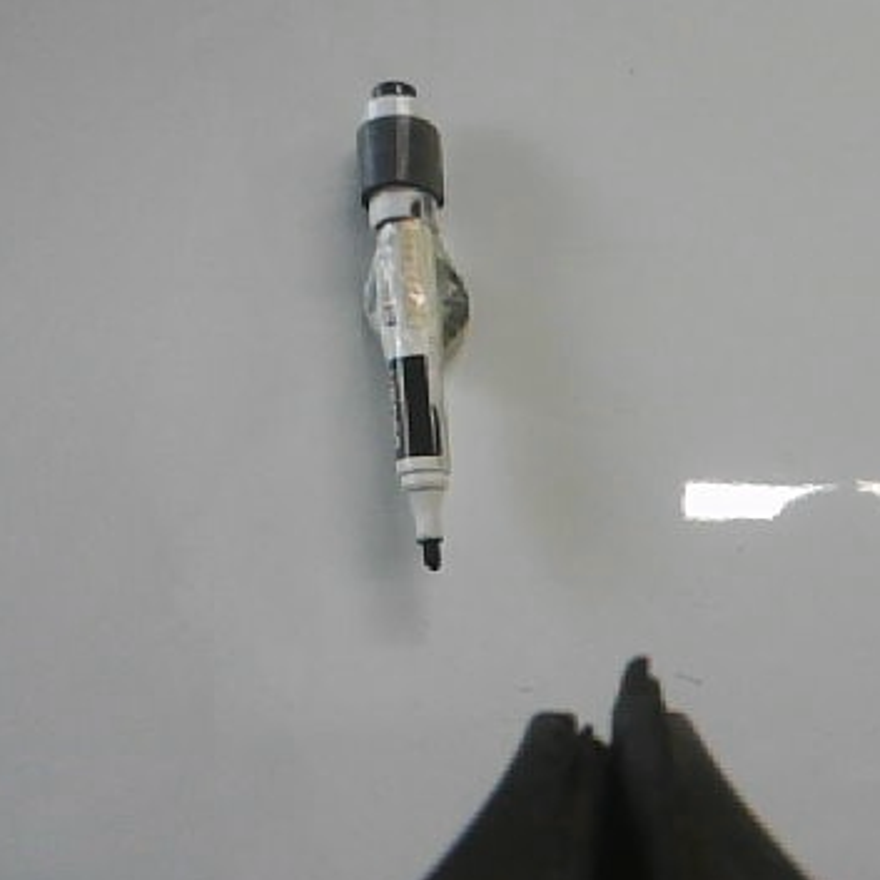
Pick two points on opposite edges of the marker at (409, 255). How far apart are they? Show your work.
Physical size: about 11.3 cm
Opposite edges: (379, 83), (449, 476)
Size in pixels = sqrt((449 - 379)^2 + (476 - 83)^2) = 399 px
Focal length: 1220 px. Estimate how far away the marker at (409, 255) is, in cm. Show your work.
Depth = focal length * physical size / size in pixels = 1220 * 11.3 / 399 = 34.6 cm
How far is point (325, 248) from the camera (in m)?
0.370
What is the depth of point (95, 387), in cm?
36.5
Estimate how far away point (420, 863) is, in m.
0.357
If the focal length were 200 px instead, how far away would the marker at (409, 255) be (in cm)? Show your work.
Depth = focal length * physical size / size in pixels = 200 * 11.3 / 399 = 5.7 cm
